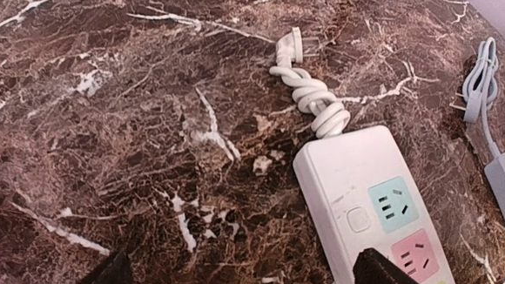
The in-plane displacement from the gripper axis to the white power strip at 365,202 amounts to 7.8 centimetres to the right and 3.8 centimetres down.
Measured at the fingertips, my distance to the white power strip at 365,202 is 11.5 centimetres.
